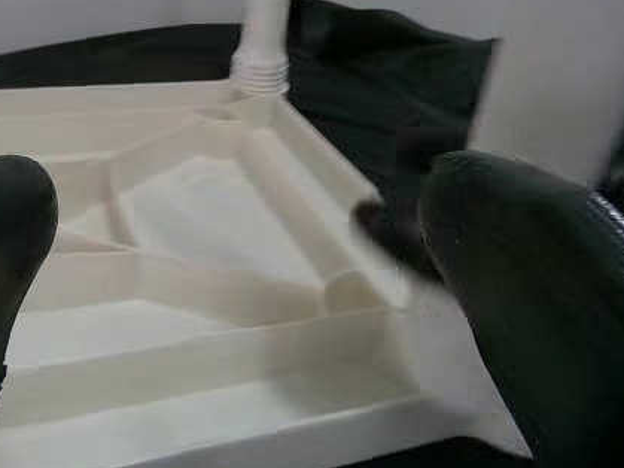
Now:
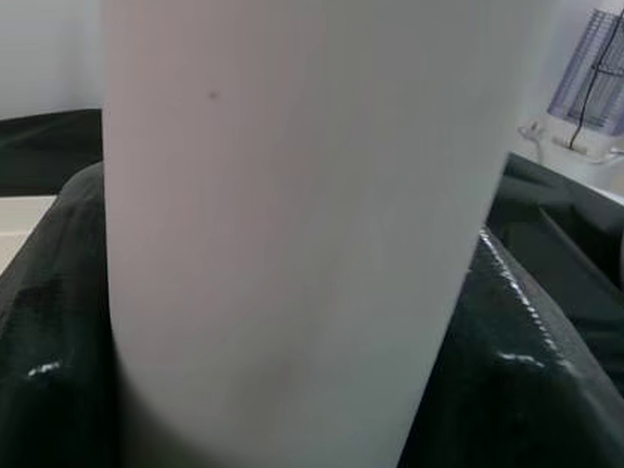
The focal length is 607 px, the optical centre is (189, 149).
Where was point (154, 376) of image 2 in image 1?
out of view
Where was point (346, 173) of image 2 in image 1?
out of view
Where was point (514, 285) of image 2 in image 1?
on the gripper
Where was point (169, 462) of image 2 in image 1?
out of view
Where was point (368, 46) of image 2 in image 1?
out of view
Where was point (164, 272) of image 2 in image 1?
out of view
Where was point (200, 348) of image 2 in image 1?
out of view
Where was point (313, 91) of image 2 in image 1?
out of view
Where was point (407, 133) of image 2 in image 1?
out of view
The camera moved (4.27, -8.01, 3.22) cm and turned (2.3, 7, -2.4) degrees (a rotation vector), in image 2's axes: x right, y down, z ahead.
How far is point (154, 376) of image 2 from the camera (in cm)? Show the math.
In image 1: out of view, so can't triangulate
Estimated depth ≈ 5.7 cm
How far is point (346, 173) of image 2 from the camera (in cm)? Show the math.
In image 1: out of view, so can't triangulate
Estimated depth ≈ 5.5 cm
